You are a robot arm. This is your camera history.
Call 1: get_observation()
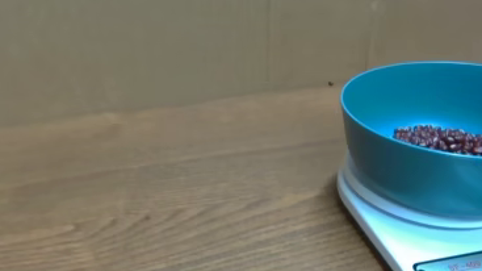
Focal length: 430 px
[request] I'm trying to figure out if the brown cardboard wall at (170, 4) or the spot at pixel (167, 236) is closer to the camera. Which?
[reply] The spot at pixel (167, 236).
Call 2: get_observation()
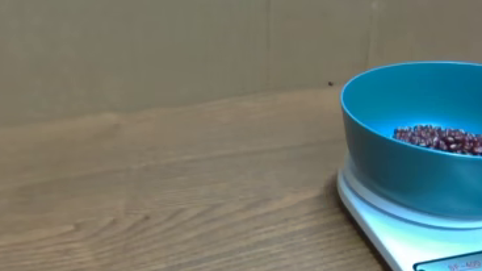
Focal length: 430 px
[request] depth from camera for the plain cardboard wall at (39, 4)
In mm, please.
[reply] 525 millimeters.
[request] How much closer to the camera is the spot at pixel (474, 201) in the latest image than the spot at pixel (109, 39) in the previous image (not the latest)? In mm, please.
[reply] 268 millimeters.
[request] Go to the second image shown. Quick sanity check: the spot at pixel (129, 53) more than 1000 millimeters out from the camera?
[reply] No.
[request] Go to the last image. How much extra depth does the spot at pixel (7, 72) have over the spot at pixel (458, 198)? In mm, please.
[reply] 261 millimeters.
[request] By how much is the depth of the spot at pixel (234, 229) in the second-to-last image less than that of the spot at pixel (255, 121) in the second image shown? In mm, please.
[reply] 185 millimeters.
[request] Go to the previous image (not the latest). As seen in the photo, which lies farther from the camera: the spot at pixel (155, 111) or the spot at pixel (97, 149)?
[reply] The spot at pixel (155, 111).
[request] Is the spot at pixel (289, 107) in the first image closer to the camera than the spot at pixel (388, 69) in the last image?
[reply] No.
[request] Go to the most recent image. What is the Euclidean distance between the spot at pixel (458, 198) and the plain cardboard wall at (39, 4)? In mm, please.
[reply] 505 millimeters.
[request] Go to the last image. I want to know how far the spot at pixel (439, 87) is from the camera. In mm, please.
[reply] 411 millimeters.
